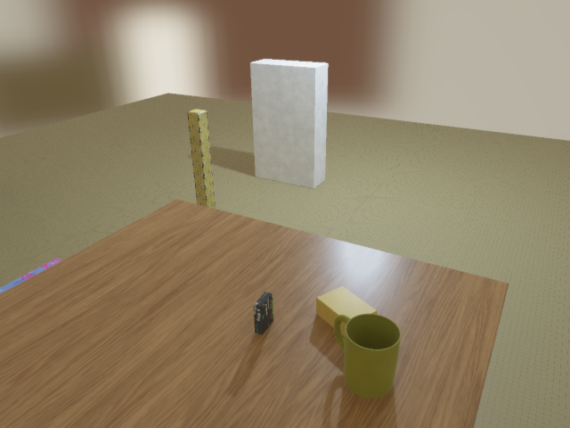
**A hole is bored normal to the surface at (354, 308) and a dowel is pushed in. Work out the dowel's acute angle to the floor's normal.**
0 degrees.

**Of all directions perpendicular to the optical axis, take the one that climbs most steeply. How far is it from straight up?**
26 degrees.

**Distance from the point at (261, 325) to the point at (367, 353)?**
204 mm.

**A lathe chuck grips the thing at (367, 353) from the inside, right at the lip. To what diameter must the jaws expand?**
71 mm.

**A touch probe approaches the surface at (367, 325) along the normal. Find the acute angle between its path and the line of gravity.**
89 degrees.

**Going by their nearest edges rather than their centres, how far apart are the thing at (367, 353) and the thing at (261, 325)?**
114 mm.

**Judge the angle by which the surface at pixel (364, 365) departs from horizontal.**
89 degrees.

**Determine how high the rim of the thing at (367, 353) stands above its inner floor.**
84 mm.

